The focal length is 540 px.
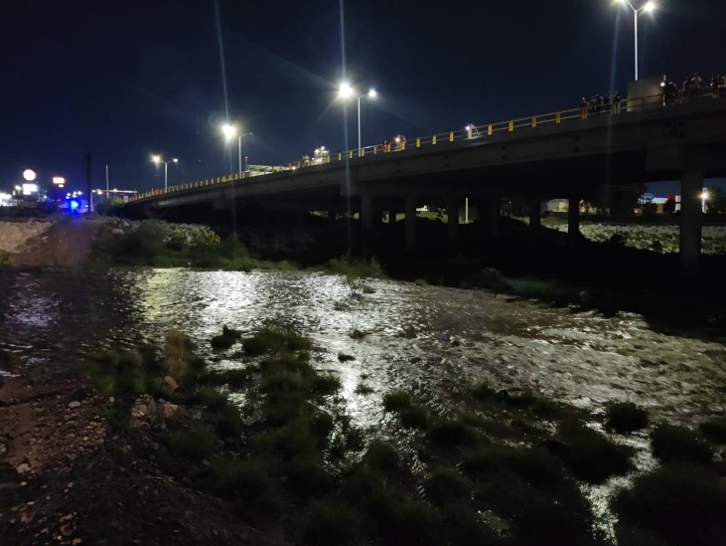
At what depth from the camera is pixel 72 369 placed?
1016cm

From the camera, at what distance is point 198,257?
39.5 m

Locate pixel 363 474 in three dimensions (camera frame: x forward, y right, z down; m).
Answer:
(7.03, 0.00, 2.63)

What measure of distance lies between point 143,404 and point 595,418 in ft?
26.0

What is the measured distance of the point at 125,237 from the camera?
3899 cm

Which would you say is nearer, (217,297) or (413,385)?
(413,385)

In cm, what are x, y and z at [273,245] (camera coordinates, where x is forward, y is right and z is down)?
(5349, -892, -278)

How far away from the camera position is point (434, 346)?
15.1 m

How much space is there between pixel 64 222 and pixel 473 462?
4184 centimetres

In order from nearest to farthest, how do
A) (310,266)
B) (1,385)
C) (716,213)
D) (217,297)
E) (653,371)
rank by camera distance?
1. (1,385)
2. (653,371)
3. (217,297)
4. (310,266)
5. (716,213)

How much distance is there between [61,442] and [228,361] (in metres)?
5.61

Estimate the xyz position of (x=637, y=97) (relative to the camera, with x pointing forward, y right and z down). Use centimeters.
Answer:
(2810, 1424, -909)

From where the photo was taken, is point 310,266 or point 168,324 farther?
point 310,266

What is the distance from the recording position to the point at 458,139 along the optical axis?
39414 millimetres

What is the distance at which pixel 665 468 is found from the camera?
25.0 feet

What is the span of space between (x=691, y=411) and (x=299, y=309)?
12957mm

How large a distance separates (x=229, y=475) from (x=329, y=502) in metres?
1.24

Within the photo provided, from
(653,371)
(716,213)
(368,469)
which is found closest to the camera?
(368,469)

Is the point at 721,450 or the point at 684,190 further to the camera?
the point at 684,190

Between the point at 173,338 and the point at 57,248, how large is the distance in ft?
90.7

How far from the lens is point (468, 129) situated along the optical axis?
124 feet

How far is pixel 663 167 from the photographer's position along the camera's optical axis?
1105 inches

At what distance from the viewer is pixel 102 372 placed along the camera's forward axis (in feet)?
31.6
